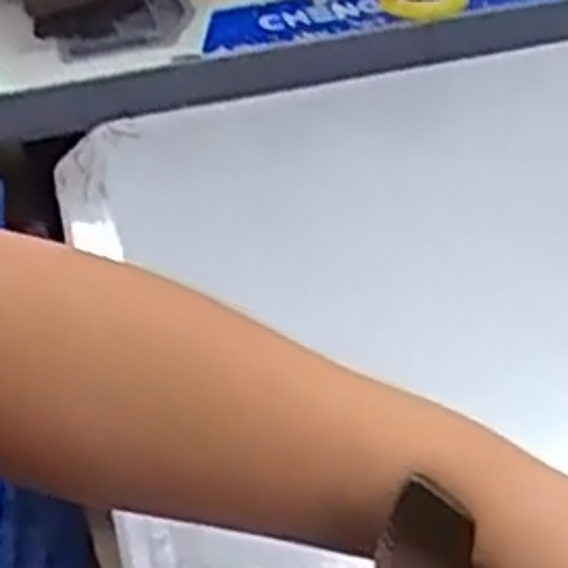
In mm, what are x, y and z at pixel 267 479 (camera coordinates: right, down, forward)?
(-5, 64, 393)

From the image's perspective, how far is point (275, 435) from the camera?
38.9cm

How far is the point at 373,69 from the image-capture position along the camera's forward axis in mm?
788

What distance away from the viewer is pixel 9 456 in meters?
0.402

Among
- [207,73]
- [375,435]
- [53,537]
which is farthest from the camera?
[53,537]

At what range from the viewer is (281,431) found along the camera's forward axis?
0.389 m

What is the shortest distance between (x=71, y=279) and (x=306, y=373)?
0.275ft

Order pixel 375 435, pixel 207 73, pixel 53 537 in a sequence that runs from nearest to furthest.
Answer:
pixel 375 435, pixel 207 73, pixel 53 537

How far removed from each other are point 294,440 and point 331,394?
1.9 cm

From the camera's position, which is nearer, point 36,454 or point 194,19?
point 36,454

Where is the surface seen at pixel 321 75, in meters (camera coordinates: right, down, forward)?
(0.025, -0.136, 0.784)

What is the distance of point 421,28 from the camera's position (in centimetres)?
78.7

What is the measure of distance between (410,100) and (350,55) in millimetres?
57

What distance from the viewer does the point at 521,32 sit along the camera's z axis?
78.2cm

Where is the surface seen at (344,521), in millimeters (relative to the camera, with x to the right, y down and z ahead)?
(20, 78, 389)

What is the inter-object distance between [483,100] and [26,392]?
0.494m

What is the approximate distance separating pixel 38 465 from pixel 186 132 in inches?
16.13

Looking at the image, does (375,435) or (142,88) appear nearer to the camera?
(375,435)

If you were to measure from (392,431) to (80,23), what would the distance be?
1.725ft

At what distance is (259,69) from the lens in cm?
77.6

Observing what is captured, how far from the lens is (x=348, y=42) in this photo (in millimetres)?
778

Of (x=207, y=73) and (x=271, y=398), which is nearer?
(x=271, y=398)

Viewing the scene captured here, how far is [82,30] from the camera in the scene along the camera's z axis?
0.822m
